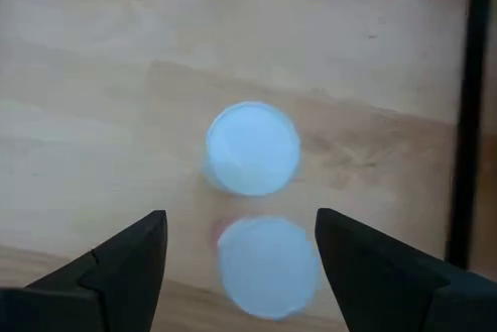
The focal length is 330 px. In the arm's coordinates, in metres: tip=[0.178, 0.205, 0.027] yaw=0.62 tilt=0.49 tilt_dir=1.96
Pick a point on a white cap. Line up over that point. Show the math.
White cap: at (270, 264)
Going straight down, the gripper lands at: (241, 224)
Offset right in the picture ~ 0.003 m
Offset up in the picture ~ -0.010 m
Picture right, in the arm's axes = (cos(yaw), sin(yaw)) = (cos(0.62), sin(0.62)) = (0.814, 0.581)
Picture up, in the arm's axes = (-sin(yaw), cos(yaw)) = (-0.581, 0.814)
Move = offset right * picture right + offset up * picture up = 0.003 * (0.814, 0.581) + (-0.010) * (-0.581, 0.814) = (0.008, -0.006) m
New position = tip + move = (0.178, 0.205) + (0.008, -0.006) = (0.186, 0.199) m
Distance to move = sqrt(0.008**2 + (-0.006)**2) = 0.010 m
Lined up before moving (within 0.02 m)? 0.010 < 0.02, so yes
